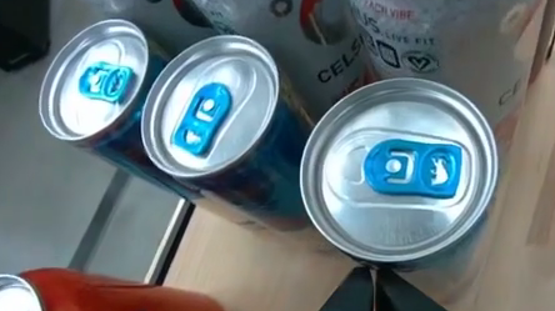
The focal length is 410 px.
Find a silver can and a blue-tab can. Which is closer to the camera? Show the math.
Silver can: pixel (398, 184), depth ≈ 10.3 cm
Blue-tab can: pixel (109, 63), depth ≈ 15.2 cm
Compare the depths: 10.3 < 15.2
Answer: silver can
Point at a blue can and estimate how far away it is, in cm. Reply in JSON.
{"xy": [225, 123], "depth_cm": 12.8}
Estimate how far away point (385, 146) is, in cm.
10.6
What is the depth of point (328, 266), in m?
0.245
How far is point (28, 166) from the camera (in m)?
1.695
